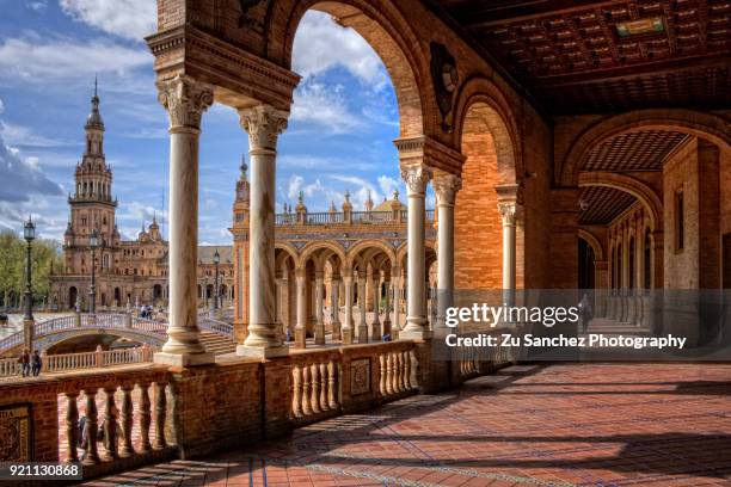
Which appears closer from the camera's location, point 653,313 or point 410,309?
point 410,309

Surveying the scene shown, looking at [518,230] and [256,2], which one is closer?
[256,2]

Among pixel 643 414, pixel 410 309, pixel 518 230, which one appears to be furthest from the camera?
pixel 518 230

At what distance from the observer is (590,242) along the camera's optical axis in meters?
42.1

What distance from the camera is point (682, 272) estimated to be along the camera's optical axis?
20.4 meters

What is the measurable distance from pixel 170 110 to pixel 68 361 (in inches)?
991

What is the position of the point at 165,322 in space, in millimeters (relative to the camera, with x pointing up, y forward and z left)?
(-4778, 42906, 12034)

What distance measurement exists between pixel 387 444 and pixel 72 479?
9.63 feet

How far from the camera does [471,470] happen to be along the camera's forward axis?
600cm

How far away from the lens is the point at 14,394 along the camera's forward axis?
5.05 metres

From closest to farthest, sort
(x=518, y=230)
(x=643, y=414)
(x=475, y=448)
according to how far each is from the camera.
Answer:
(x=475, y=448) < (x=643, y=414) < (x=518, y=230)

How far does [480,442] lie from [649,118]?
12797 mm

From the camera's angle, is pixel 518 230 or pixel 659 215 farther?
pixel 659 215

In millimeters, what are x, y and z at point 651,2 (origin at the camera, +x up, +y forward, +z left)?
(3704, 10977, -4402)

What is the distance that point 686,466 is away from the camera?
621 centimetres

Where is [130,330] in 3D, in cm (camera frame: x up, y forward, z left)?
(-485, 3997, 1315)

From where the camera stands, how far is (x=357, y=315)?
67.8 metres

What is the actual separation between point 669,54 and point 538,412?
8112 millimetres

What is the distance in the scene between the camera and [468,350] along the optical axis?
492 inches

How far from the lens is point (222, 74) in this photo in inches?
271

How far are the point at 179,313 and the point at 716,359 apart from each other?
13954 mm

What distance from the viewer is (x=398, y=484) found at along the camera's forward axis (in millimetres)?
5578

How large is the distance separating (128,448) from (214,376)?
3.41ft
